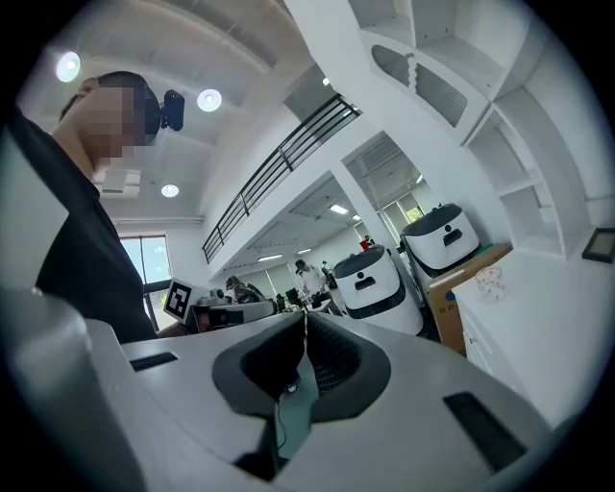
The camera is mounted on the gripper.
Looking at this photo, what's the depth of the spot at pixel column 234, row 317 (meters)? 0.199
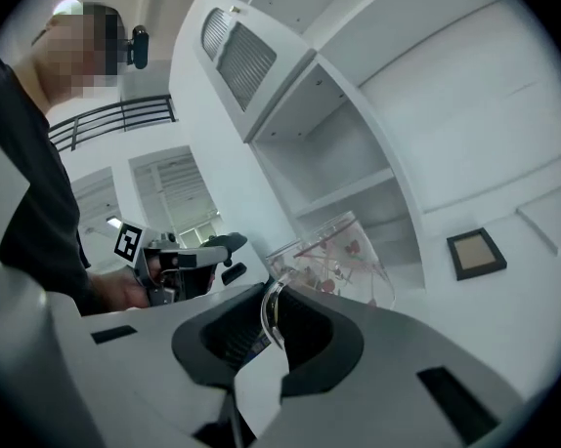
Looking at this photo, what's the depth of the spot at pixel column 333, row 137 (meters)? 0.446
